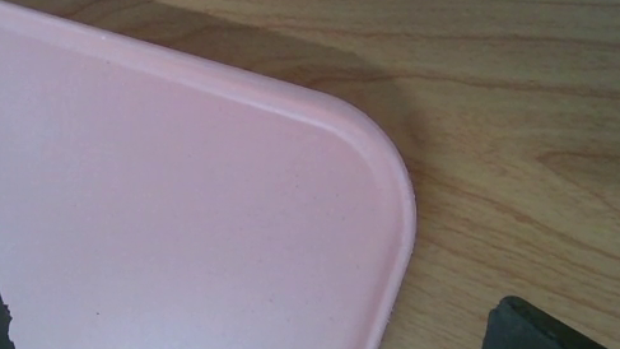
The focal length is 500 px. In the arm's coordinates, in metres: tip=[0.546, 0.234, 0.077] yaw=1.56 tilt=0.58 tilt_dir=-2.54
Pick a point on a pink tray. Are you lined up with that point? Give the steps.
Pink tray: pixel (189, 224)
Where the gripper would land: (321, 257)
Error right in the image ≈ -0.044 m
Error up in the image ≈ 0.008 m
Image right, in the arm's axes = (cos(yaw), sin(yaw)) = (cos(1.56), sin(1.56)) = (0.011, 1.000)
Image up, in the arm's axes = (-sin(yaw), cos(yaw)) = (-1.000, 0.011)
Move = error right · image right + error up · image up = -0.044 · (0.011, 1.000) + 0.008 · (-1.000, 0.011) = (-0.008, -0.044) m
Target = tip + move = (0.546, 0.234) + (-0.008, -0.044) = (0.538, 0.190) m
Distance to move = √((-0.008)² + (-0.044)²) = 0.045 m
Lined up (within 0.02 m)? 0.045 ≥ 0.02, so no
